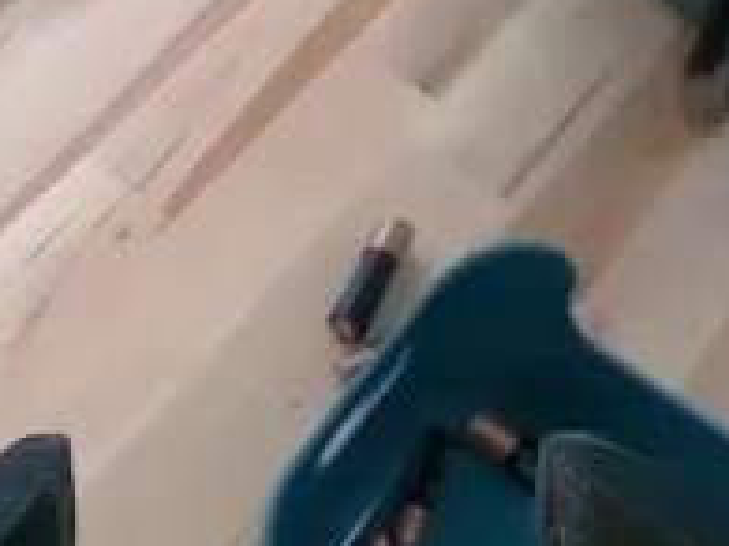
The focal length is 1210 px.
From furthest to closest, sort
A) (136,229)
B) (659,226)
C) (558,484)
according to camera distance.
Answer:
(659,226) → (136,229) → (558,484)

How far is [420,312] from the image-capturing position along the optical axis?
14.01 inches

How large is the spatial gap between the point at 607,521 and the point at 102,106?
40.0cm

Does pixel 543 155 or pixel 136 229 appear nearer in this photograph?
pixel 136 229

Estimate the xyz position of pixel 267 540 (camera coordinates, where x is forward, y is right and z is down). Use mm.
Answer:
(312, -26, 69)

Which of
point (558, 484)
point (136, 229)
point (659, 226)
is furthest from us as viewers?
point (659, 226)

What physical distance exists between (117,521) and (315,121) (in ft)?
0.59

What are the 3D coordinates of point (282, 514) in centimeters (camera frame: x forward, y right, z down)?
(32.5, -2.3, 6.5)

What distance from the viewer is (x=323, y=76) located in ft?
1.62

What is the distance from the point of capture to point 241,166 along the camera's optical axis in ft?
1.52

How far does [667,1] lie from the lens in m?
0.55

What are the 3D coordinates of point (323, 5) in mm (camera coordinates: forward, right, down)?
(512, -19, -112)

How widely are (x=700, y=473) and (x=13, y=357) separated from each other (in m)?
0.23

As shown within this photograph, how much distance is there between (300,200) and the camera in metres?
0.46

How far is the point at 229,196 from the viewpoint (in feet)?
1.50

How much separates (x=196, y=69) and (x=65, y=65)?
2.06 inches

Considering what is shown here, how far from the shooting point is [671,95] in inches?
20.56

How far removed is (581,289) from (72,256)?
189 millimetres

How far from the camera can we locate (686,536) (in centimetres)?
8.6

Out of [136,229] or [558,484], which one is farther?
[136,229]

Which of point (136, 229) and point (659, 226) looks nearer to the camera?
point (136, 229)

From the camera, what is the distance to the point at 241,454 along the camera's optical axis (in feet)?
1.33

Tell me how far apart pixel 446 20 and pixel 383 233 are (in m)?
0.12
